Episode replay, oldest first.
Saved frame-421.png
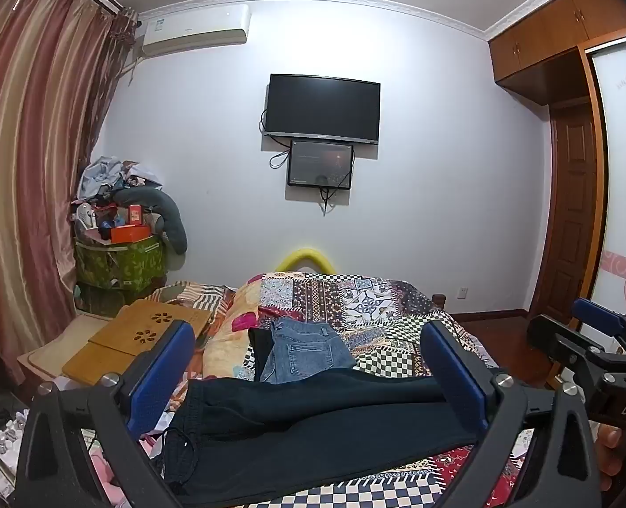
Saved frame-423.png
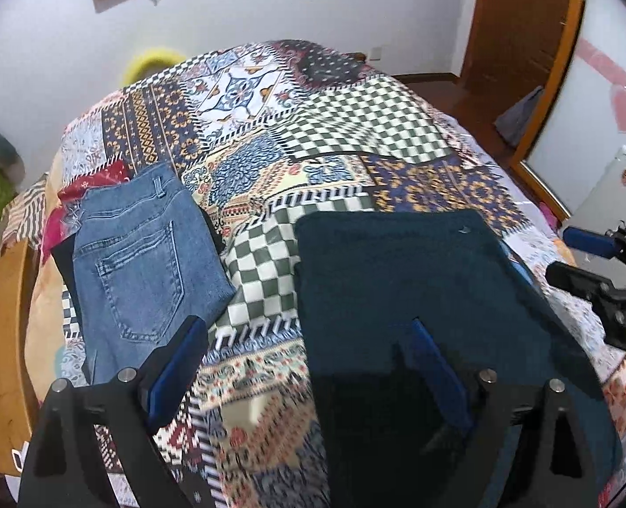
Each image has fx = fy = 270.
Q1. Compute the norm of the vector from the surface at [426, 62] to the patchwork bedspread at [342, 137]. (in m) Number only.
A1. 1.96

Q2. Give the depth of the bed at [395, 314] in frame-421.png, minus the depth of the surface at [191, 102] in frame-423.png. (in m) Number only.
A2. 0.50

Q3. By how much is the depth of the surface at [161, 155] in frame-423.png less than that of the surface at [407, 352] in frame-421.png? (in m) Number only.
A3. 0.26

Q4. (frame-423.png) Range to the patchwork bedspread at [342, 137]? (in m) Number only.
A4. 0.32

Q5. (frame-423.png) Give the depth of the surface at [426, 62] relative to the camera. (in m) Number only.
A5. 1.54

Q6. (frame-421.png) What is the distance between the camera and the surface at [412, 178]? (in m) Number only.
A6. 1.75

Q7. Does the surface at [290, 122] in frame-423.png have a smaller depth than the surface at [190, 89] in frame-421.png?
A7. Yes.

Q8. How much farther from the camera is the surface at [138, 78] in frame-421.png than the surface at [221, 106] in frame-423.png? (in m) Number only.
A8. 1.03

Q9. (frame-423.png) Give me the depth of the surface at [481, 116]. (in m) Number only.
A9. 1.42

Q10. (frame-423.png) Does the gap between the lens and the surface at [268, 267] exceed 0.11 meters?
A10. Yes.

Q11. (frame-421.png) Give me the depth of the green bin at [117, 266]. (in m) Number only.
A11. 1.34

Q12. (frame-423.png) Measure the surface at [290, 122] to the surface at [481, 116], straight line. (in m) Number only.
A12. 1.77

